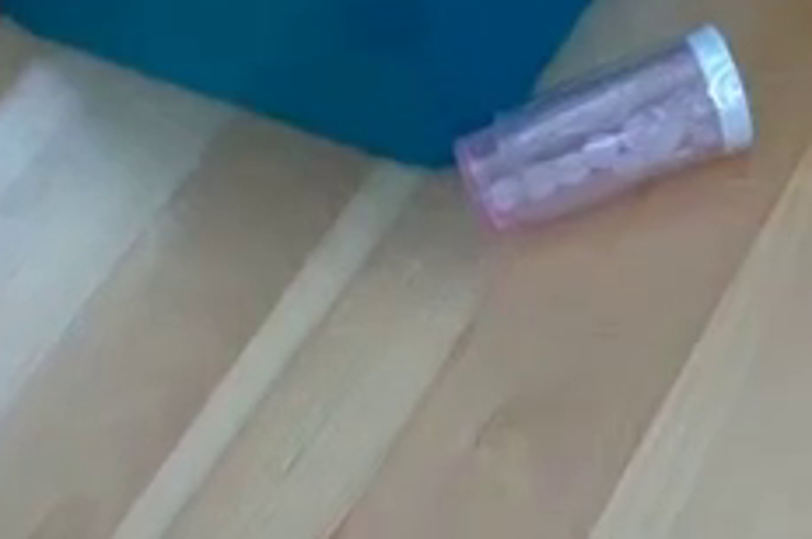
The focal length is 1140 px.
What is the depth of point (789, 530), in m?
0.215
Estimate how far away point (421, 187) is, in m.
0.272
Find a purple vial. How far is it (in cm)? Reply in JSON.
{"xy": [610, 124], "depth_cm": 24.4}
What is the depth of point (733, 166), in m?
0.257
